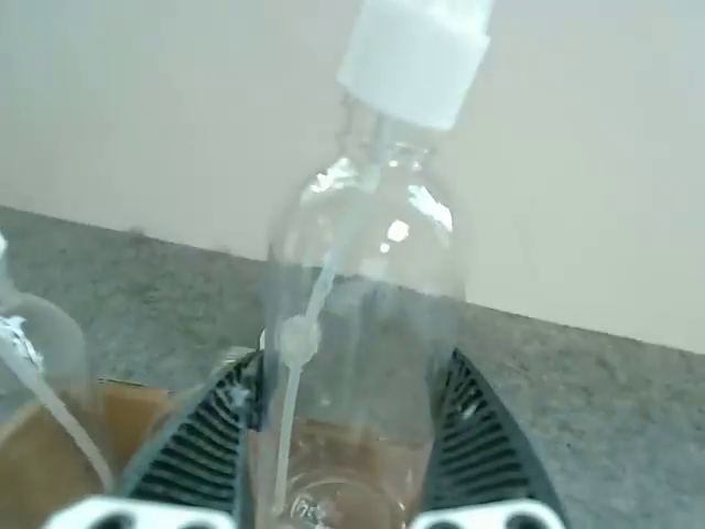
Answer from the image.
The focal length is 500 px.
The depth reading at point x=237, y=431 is 96 millimetres.
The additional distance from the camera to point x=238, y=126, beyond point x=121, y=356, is 70 millimetres.
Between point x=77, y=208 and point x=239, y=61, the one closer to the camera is point x=239, y=61.
